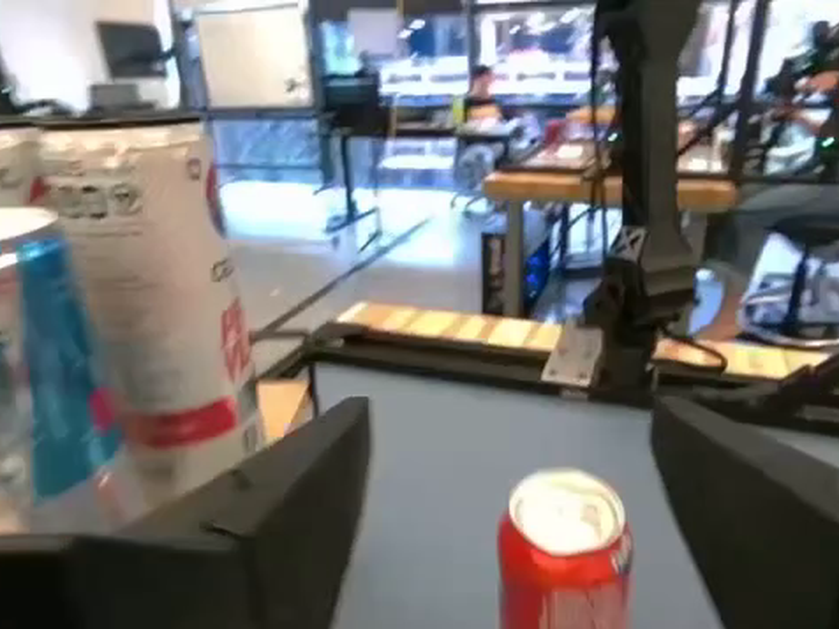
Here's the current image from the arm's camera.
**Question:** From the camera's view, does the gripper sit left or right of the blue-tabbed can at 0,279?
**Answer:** right

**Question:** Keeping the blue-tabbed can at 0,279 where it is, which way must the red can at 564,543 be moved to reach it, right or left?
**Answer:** left

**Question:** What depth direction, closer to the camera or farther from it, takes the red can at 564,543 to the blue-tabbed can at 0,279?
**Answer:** closer

